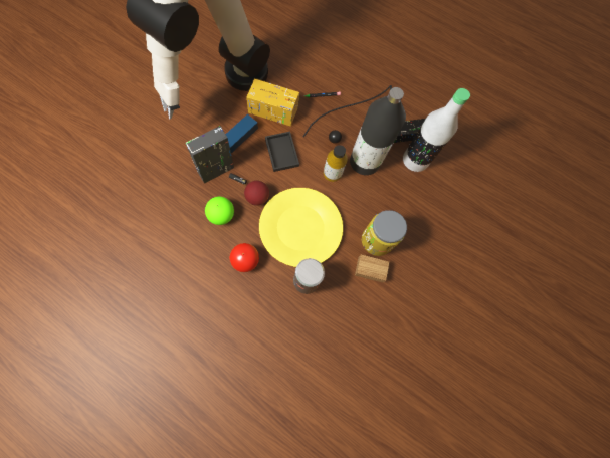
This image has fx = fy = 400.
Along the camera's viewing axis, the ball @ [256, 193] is 104 cm out.
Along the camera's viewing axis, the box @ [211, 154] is 99 cm out.
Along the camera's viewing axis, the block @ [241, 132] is 112 cm out.
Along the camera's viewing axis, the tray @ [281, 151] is 114 cm out.
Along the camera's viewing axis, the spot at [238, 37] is 100 cm out.
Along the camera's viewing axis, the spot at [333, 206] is 109 cm out.
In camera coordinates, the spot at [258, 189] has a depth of 104 cm.
